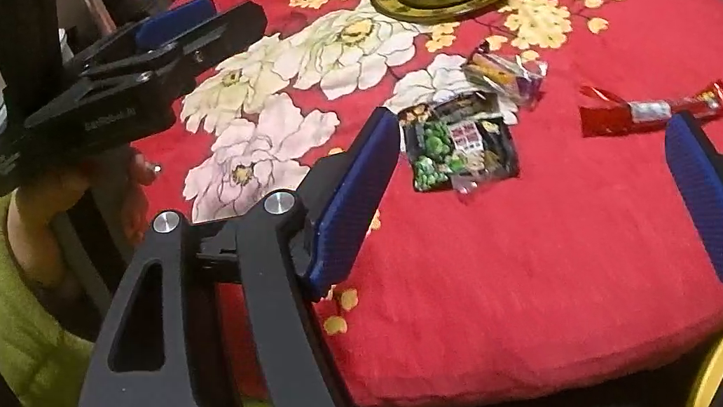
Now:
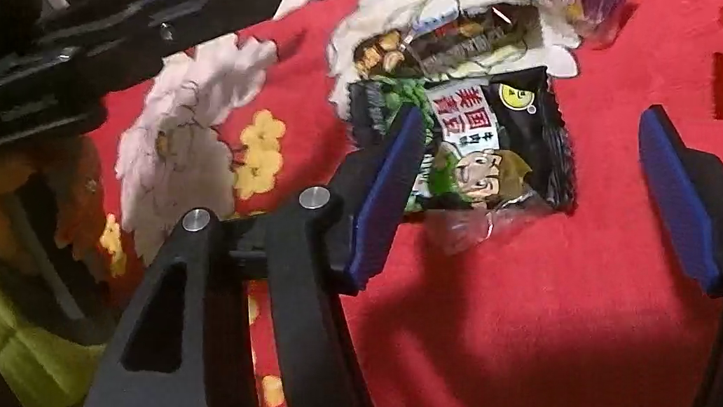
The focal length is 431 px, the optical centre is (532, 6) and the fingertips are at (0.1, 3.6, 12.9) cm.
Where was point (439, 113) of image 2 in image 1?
[453, 136]
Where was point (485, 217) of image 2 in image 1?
[478, 178]
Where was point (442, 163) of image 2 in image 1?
[456, 158]
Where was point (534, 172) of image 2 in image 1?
[500, 158]
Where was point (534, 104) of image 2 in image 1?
[499, 130]
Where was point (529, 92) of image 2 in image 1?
[496, 124]
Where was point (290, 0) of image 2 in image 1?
[341, 89]
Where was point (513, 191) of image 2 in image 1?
[490, 166]
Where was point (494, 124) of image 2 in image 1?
[480, 139]
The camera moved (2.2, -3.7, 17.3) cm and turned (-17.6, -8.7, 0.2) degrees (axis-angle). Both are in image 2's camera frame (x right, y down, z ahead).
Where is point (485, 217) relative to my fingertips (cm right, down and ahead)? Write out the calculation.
Match in image 1: (478, 178)
Lens distortion: large, but it has little effect on this depth
Without the rotation = (478, 178) rotated by (17.6, 8.7, -0.2) degrees = (546, 37)
Disparity in y = 37 - 217 = -180 px
Pixels from centre = 37 - 6 = 31 px
Depth = (focal length × move down - pixels from centre × move ahead) / disparity = (431 × (-3.7) - 31 × 17.3) / (-180) = (-1594.7 - 536.3) / (-180) = -2131 / (-180) = 11.8 cm
Right of the camera ≈ -1.4 cm
Down from the camera ≈ 6.3 cm
Offset = (right, down, depth) - fingertips = (-1.4, 6.3, 11.8) - (0.1, 3.6, 12.9) = (-1.5, 2.7, -1.1) cm
Would the fingertips close on that exact spot? no
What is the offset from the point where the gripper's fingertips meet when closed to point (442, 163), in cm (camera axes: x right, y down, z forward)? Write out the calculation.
Match in image 1: (456, 158)
Lens distortion: small
Without the rotation = (456, 158) rotated by (17.6, 8.7, -0.2) degrees = (525, 19)
Disparity in y = 19 - 163 = -144 px
Pixels from centre = 19 - 6 = 13 px
Depth = (focal length × move down - pixels from centre × move ahead) / disparity = (431 × (-3.7) - 13 × 17.3) / (-144) = (-1594.7 - 224.9) / (-144) = -1819.6 / (-144) = 12.6 cm
Right of the camera ≈ -2.8 cm
Down from the camera ≈ 4.9 cm
Offset = (right, down, depth) - fingertips = (-2.8, 4.9, 12.6) - (0.1, 3.6, 12.9) = (-2.9, 1.3, -0.3) cm
Would the fingertips close on that exact spot? maybe
